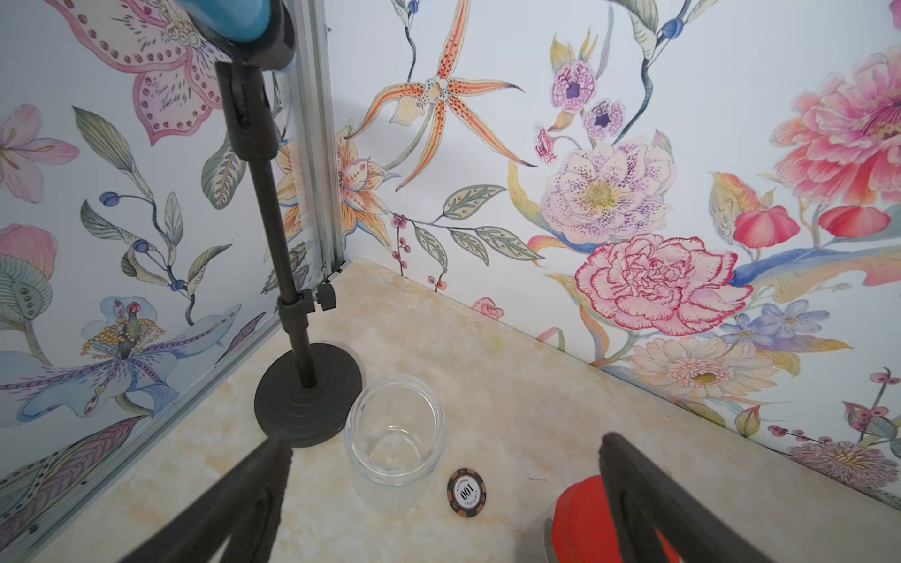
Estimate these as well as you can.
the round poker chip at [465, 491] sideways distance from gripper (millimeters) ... right 20
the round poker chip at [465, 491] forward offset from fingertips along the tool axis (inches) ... 5
